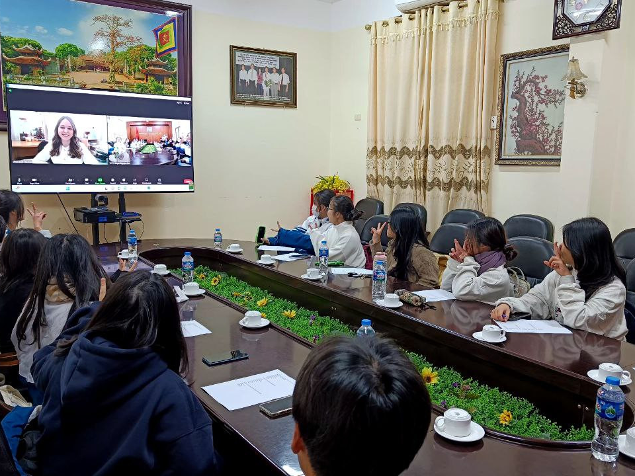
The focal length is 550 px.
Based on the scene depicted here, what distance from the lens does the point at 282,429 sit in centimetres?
147

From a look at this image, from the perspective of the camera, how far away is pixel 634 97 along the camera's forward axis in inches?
168

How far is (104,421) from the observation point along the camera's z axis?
1284 mm

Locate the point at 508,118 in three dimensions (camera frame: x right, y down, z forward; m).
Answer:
(1.72, -1.08, 4.95)

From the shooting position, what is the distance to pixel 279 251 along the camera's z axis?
4249mm

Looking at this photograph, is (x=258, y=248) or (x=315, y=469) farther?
(x=258, y=248)

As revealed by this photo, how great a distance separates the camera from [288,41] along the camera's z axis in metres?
6.36

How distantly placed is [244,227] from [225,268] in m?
2.17

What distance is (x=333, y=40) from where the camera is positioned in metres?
6.68

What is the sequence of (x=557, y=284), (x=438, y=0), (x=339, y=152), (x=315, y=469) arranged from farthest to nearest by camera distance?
1. (x=339, y=152)
2. (x=438, y=0)
3. (x=557, y=284)
4. (x=315, y=469)

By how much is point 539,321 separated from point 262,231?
111 inches

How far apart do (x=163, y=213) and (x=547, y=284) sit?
13.8 ft

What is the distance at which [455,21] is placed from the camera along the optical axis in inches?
202

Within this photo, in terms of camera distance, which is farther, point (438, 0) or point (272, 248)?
point (438, 0)

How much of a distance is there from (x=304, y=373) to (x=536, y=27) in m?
4.68

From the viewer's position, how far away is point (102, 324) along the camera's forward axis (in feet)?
4.32

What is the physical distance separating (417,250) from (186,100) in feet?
10.2

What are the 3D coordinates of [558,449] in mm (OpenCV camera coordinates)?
(617, 541, 1414)

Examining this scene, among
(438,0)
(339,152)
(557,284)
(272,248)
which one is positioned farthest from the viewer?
(339,152)

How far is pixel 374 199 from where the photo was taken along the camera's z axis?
5941mm

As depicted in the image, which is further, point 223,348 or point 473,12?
point 473,12

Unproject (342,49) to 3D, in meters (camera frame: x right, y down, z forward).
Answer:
(0.30, -2.26, 6.56)

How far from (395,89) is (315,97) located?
4.02 ft
